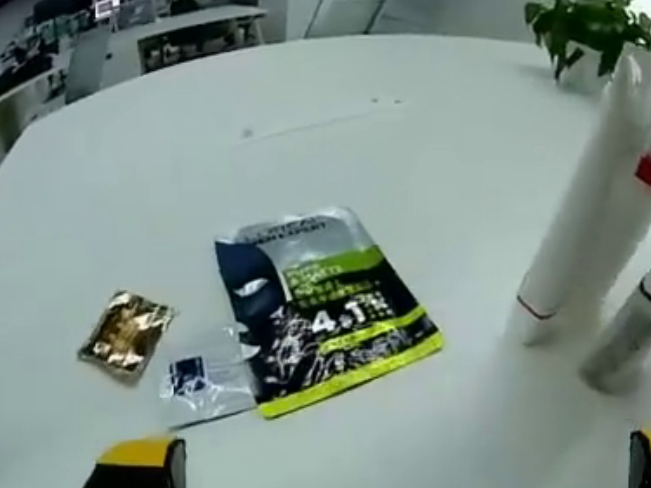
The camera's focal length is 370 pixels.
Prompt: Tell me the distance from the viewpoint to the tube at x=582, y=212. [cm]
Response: About 13.6 centimeters.

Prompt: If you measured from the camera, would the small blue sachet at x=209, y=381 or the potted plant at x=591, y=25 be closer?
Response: Should be the small blue sachet.

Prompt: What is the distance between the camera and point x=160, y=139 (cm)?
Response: The camera is 45.9 centimeters from point x=160, y=139.

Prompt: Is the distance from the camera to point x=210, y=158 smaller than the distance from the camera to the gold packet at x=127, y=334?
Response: Nope

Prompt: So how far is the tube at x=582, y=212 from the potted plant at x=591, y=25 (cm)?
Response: Roughly 80.1 centimeters.

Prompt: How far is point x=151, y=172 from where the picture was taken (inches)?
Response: About 15.4 inches from the camera.

